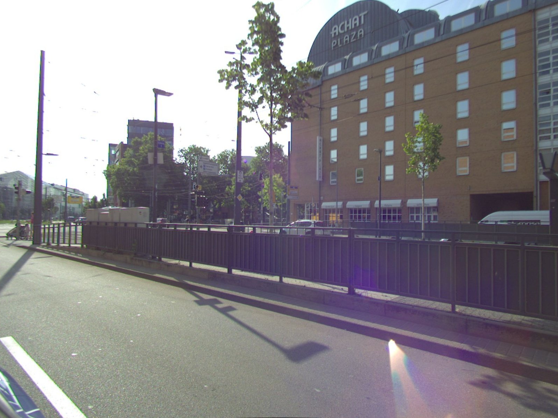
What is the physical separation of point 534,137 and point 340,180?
2012 cm

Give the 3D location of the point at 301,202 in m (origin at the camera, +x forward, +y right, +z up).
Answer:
(48.71, 3.11, 0.87)

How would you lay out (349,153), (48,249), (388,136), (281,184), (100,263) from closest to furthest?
(100,263) → (48,249) → (388,136) → (349,153) → (281,184)

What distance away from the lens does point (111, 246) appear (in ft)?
36.2

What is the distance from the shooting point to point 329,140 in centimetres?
4547

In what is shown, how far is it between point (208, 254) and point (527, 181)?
1286 inches

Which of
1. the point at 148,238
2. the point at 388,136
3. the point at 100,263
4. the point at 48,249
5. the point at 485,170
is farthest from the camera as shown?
the point at 388,136

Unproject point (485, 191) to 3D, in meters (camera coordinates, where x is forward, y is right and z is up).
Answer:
(32.53, 19.34, 1.56)

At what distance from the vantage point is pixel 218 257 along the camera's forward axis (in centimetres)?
727

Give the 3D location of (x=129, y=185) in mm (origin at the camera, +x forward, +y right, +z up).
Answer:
(77489, -33290, 5048)

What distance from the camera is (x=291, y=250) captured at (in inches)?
232

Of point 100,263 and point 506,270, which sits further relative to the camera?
point 100,263

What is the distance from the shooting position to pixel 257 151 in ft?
261

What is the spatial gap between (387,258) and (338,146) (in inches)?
1616

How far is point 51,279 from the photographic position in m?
8.47

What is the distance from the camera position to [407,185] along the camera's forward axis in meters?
37.9

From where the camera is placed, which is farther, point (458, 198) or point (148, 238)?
point (458, 198)

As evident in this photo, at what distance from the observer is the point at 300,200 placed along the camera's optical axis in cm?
4874

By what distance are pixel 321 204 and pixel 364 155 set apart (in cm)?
844

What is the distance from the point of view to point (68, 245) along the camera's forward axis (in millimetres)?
13900

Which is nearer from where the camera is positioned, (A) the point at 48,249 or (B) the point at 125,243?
(B) the point at 125,243

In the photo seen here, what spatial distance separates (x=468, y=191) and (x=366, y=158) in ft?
39.5

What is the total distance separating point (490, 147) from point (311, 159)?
21.7 meters
